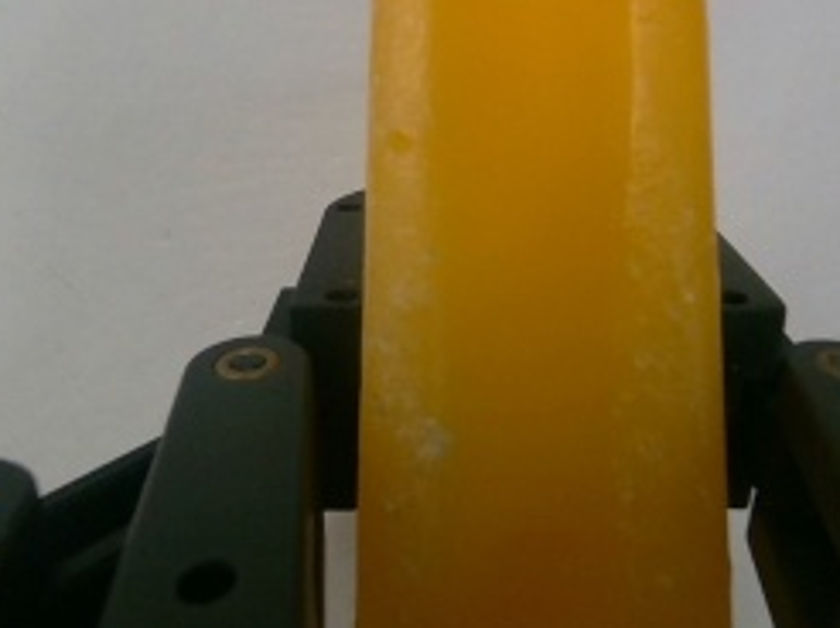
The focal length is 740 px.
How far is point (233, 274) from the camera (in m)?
0.139
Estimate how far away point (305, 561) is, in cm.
5.6
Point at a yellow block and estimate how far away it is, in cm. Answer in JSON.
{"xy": [544, 558], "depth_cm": 7.0}
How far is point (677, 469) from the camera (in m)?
0.071
